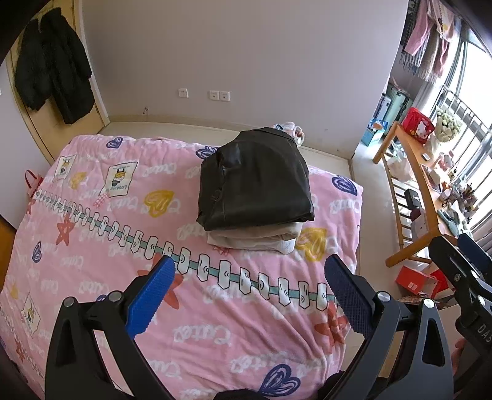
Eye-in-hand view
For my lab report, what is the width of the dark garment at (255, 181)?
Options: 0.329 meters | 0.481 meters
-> 0.329 meters
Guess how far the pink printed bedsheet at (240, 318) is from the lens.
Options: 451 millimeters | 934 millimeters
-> 451 millimeters
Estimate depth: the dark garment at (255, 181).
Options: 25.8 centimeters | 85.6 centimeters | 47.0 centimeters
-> 47.0 centimeters
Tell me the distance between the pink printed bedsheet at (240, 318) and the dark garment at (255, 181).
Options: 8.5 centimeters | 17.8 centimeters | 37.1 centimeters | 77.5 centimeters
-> 37.1 centimeters
